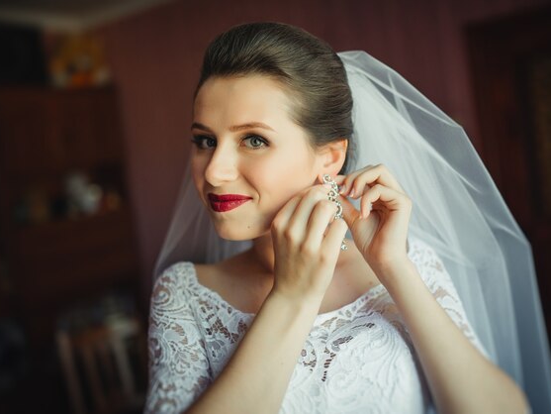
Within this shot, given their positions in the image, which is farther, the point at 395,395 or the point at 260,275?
the point at 260,275

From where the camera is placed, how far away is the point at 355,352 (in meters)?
1.25

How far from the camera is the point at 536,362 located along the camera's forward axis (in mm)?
1635

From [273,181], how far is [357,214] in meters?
0.21

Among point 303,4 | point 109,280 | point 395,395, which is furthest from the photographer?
point 109,280

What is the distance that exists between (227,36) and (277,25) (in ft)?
0.41

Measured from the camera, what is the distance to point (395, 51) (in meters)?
3.80

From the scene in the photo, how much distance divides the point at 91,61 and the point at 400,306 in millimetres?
5039

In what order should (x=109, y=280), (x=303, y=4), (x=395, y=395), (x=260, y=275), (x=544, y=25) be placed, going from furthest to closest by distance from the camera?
(x=109, y=280)
(x=303, y=4)
(x=544, y=25)
(x=260, y=275)
(x=395, y=395)

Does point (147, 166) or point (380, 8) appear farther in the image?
point (147, 166)

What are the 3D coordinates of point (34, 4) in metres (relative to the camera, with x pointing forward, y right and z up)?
(4.98, -2.24, 1.88)

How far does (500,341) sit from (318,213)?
87 centimetres

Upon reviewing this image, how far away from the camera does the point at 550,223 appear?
3.57 meters

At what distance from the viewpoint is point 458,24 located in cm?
357

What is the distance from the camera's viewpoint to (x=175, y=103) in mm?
5010

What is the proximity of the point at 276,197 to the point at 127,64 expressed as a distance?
461 cm

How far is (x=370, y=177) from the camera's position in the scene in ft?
3.89

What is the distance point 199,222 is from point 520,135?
8.76ft

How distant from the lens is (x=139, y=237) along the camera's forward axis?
5571mm

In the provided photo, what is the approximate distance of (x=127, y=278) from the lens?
5397 millimetres

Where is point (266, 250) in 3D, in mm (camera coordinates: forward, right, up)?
(1442, -24, -117)

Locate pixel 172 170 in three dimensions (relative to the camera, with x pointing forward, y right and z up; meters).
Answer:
(5.13, -0.99, 0.35)

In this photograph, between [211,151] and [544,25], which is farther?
[544,25]
